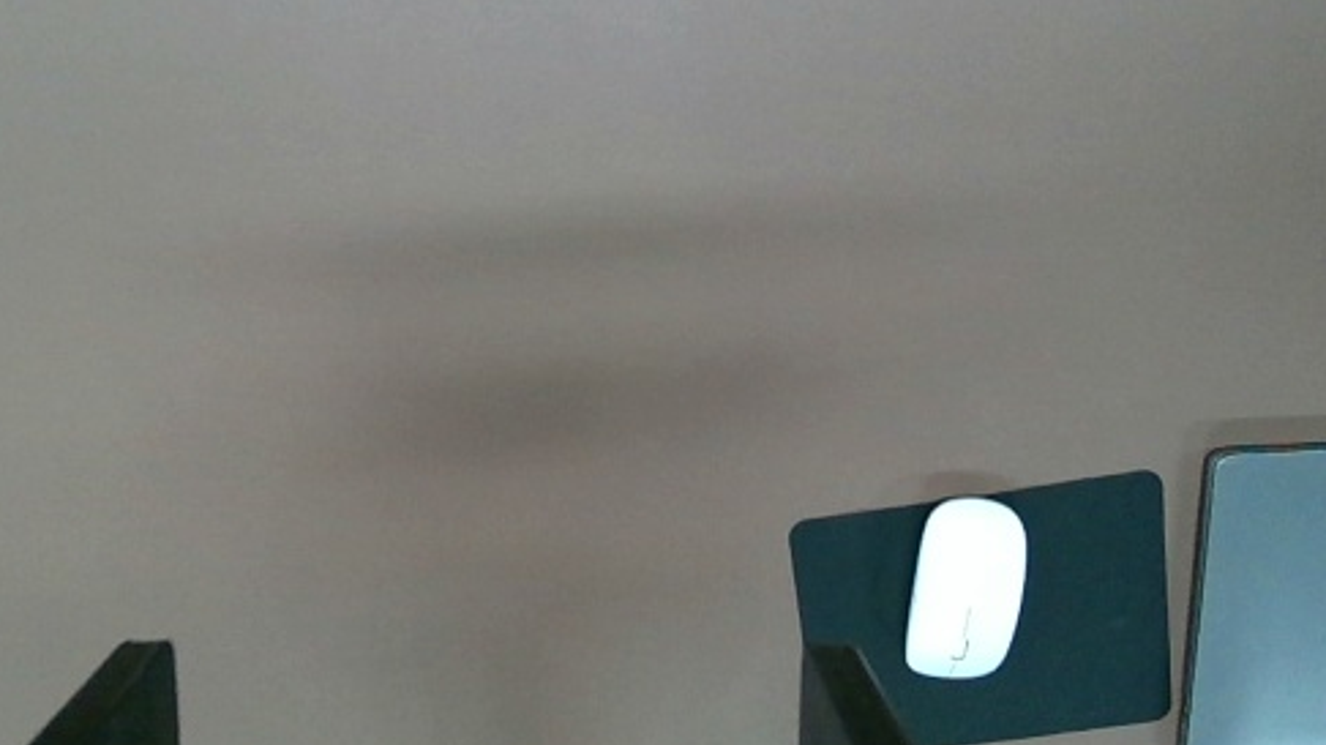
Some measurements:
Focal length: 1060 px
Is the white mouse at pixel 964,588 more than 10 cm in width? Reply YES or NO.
NO.
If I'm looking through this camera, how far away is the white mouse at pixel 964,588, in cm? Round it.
Roughly 58 cm.
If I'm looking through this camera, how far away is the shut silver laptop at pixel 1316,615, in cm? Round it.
Roughly 59 cm.
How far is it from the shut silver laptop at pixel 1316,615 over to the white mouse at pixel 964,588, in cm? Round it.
Roughly 20 cm.
